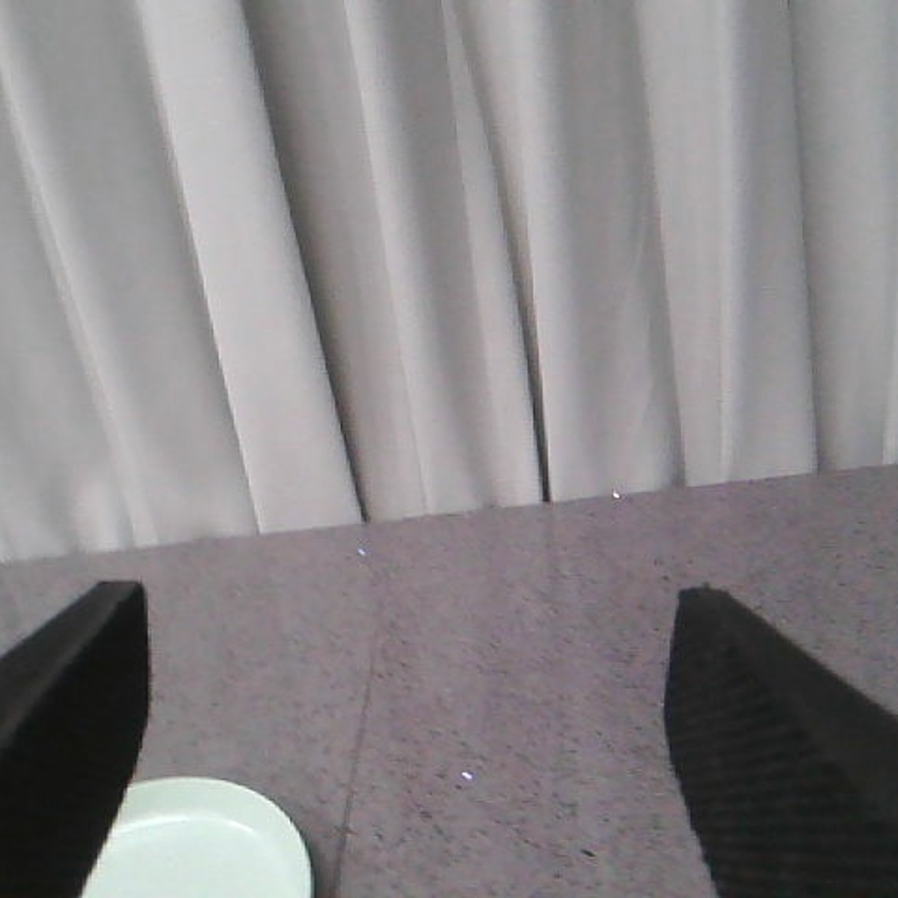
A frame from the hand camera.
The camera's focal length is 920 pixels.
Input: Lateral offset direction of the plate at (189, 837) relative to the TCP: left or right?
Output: left
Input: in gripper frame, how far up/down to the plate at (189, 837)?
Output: 314 millimetres down
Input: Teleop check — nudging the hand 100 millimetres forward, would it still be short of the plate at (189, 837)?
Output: yes
